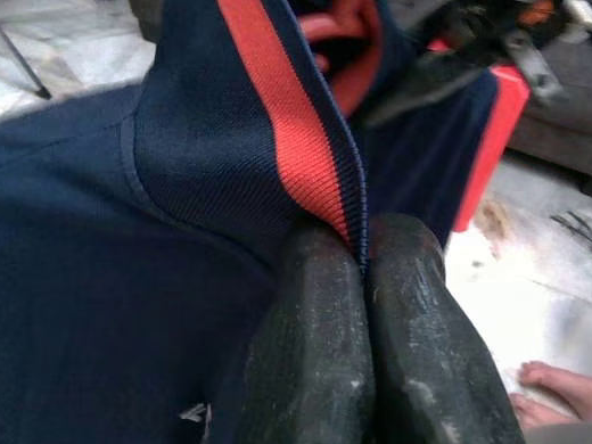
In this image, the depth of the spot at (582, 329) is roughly 102.8 centimeters.
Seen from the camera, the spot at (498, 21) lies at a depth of 20.5 centimeters.
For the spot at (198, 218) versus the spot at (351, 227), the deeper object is the spot at (198, 218).
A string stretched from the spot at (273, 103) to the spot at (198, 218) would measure 3.6 centimeters.
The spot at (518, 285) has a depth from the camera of 108.3 centimeters.
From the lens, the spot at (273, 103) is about 9.1 centimeters away.
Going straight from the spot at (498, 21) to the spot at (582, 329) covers 105.6 centimeters.
